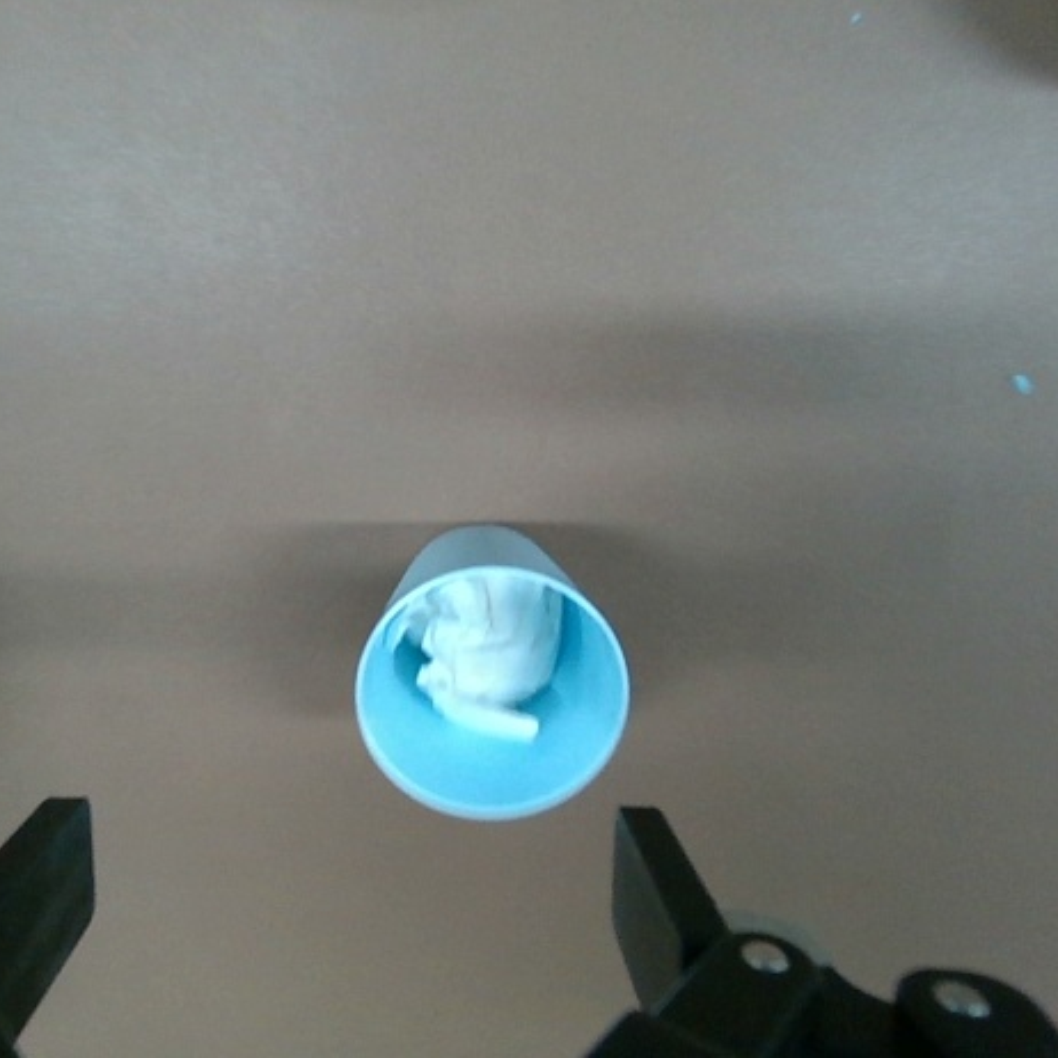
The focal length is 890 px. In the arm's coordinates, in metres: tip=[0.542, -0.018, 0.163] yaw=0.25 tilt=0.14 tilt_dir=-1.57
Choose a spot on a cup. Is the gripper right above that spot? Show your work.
Cup: pixel (466, 772)
Where the gripper would land: (390, 628)
Gap right in the picture ~ 0.023 m
Gap up in the picture ~ -0.042 m
Picture right, in the arm's axes = (cos(yaw), sin(yaw)) = (cos(0.25), sin(0.25)) = (0.969, 0.247)
Picture up, in the arm's axes = (-sin(yaw), cos(yaw)) = (-0.247, 0.969)
Move = gap right * picture right + gap up * picture up = 0.023 * (0.969, 0.247) + (-0.042) * (-0.247, 0.969) = (0.033, -0.035) m
New position = tip + move = (0.542, -0.018) + (0.033, -0.035) = (0.575, -0.053) m
Distance to move = sqrt(0.033**2 + (-0.035)**2) = 0.048 m
Lined up (within 0.02 m)? 0.048 >= 0.02, so no
